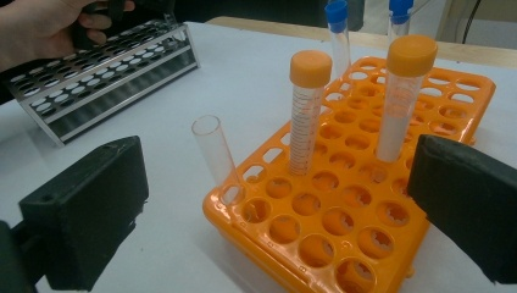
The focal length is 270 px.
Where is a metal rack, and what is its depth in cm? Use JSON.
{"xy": [71, 92], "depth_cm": 36.0}
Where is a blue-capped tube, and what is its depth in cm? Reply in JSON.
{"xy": [401, 21], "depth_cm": 19.2}
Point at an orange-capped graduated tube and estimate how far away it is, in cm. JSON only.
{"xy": [413, 49], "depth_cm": 12.3}
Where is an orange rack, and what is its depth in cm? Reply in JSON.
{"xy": [329, 226], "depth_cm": 15.9}
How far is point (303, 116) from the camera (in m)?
0.151
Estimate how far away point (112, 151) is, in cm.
7.2
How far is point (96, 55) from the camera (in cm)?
37.9
